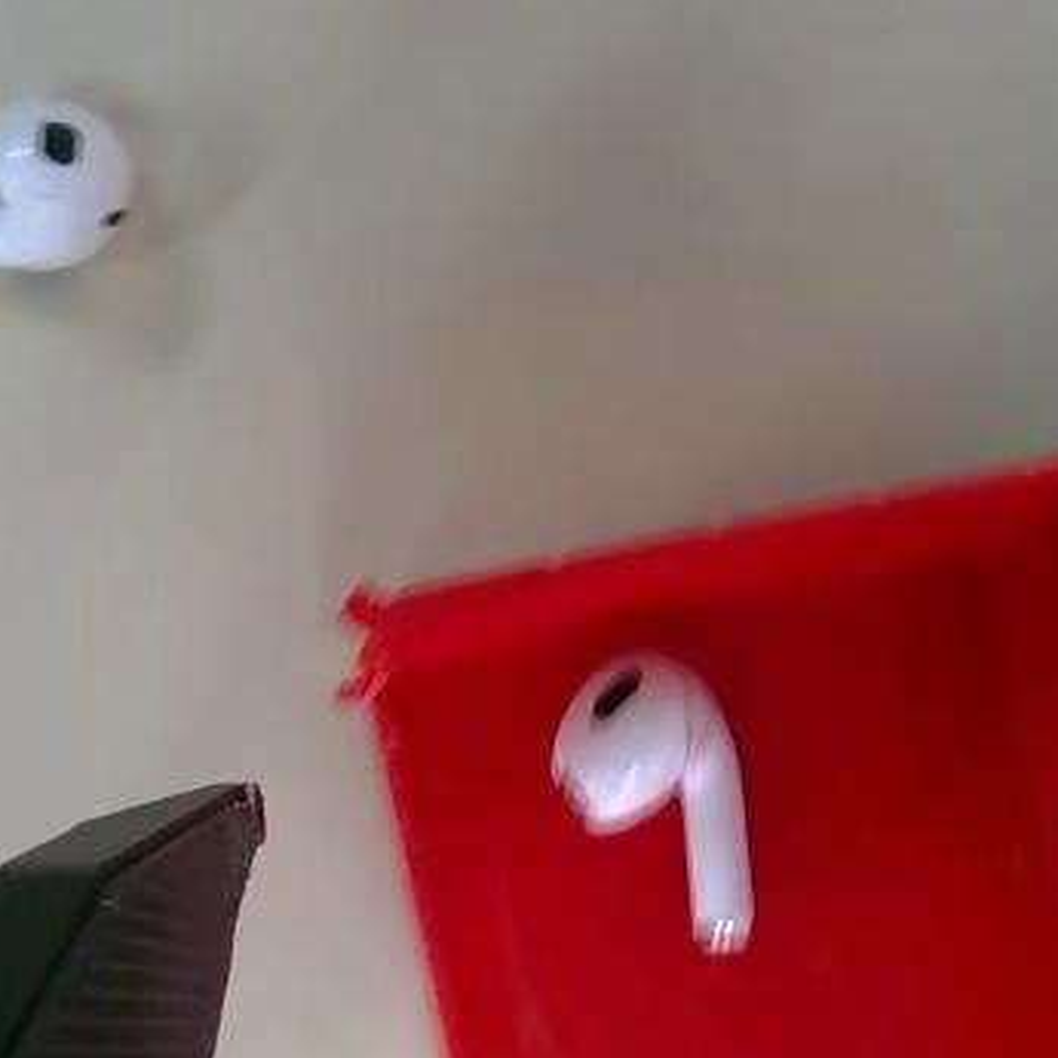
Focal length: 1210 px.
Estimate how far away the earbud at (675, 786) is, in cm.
15.2
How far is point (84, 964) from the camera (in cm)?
6.8
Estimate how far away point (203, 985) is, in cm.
8.9
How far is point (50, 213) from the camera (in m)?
0.154
